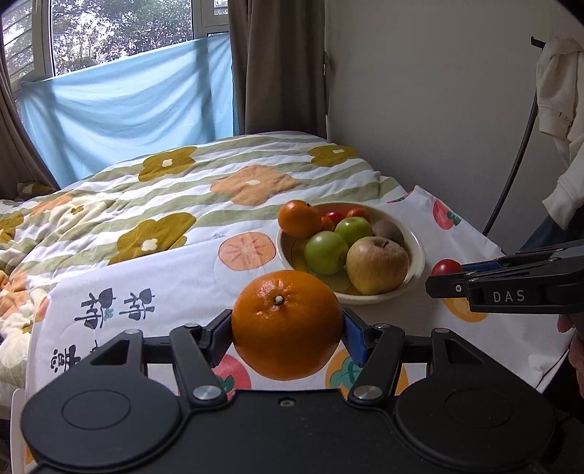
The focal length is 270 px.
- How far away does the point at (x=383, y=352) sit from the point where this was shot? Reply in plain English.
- The depth is 8.2 centimetres.
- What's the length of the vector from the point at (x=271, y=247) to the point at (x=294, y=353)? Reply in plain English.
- About 28.9 centimetres.
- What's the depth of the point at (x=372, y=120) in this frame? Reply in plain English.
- About 113.8 centimetres.
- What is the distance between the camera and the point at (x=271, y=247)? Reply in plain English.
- 39.9 centimetres or so.
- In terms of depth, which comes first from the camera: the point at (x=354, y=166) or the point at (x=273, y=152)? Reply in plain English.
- It's the point at (x=354, y=166).
